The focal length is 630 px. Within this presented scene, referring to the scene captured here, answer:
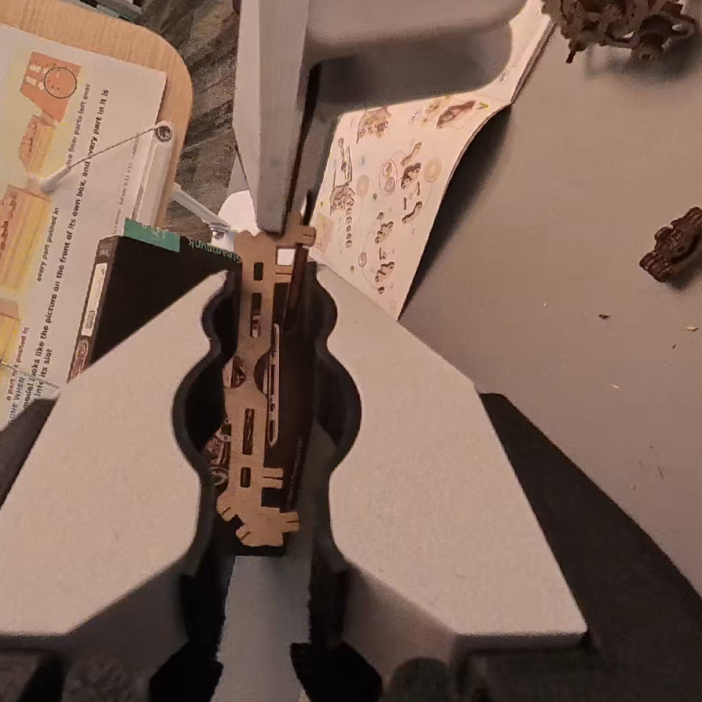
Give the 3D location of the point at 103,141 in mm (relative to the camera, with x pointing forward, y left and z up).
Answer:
(428, 179, 150)

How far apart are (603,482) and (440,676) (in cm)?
25.7

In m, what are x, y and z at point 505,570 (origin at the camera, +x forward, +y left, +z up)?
(0.073, -0.016, -0.024)

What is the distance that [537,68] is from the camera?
1.218 ft

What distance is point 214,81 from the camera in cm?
266.8

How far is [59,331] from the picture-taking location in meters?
0.424

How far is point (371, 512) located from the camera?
0.078 m

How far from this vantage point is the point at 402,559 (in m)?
0.073

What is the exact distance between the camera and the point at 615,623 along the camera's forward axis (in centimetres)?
6.9

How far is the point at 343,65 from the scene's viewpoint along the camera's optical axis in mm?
159

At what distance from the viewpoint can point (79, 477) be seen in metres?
0.078

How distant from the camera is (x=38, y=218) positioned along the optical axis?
0.419 meters

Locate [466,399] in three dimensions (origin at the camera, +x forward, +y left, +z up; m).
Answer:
(0.097, -0.016, -0.007)
